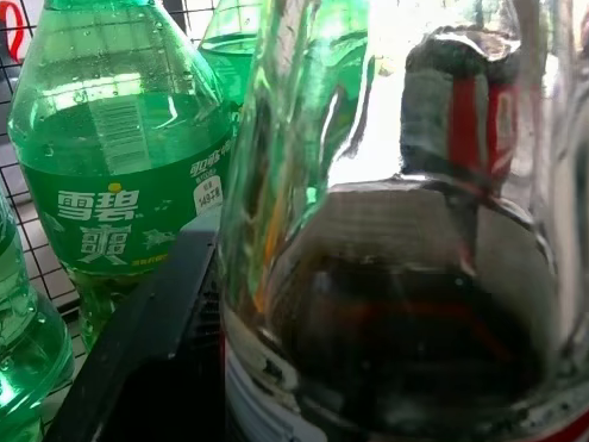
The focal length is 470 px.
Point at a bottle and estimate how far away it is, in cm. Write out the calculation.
Position in the image: (120, 134)
Edge pixels: (9, 136), (206, 64)
Size in the image = √((206 - 9)² + (136 - 64)²) = 210 px
Actual size ≈ 5.5 cm
Depth = focal length · actual size / size in the image = 470 · 5.5 / 210 = 12.3 cm
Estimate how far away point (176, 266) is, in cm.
7.0
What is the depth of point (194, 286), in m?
0.07
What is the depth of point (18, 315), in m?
0.13
